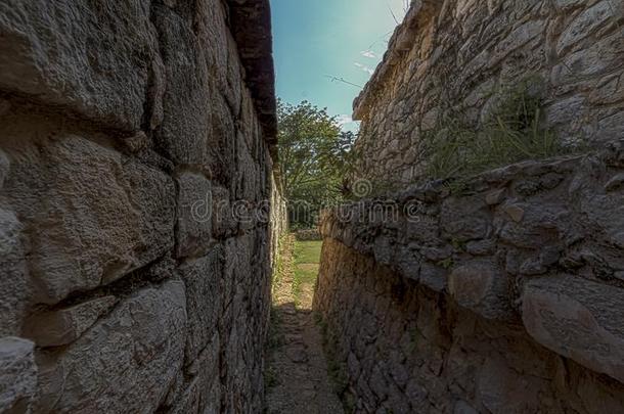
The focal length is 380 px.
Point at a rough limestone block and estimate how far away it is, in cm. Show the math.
Pixel: (87, 215)
Opposite edges: (5, 184), (173, 243)
Size in the image = √((173 − 5)² + (243 − 184)²) = 178 px
Physical size ≈ 37.0 cm
Distance from the camera = focal length × physical size / size in the image = 380 × 37.0 / 178 = 79.0 cm
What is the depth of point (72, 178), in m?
0.76
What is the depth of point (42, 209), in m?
0.73
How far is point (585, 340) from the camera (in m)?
1.17
